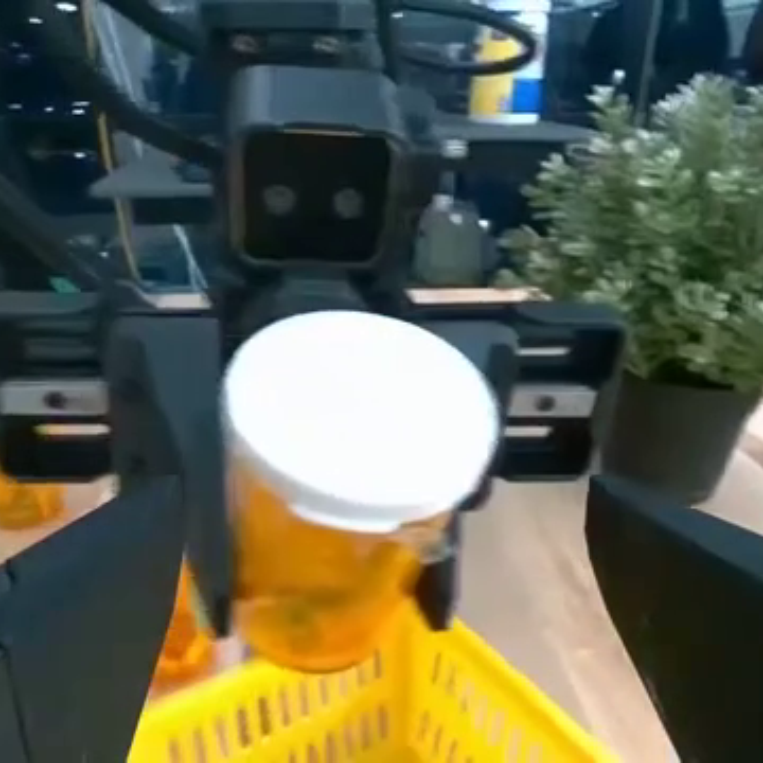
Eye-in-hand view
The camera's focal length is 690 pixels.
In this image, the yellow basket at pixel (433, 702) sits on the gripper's right.
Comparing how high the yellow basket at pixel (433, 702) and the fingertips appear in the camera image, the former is lower.
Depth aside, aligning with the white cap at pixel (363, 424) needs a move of 0.005 meters left and 0.011 meters up.
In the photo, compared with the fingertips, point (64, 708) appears lower.
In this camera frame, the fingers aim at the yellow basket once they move down.
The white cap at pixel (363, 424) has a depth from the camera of 0.110 meters.
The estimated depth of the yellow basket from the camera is 0.225 meters.
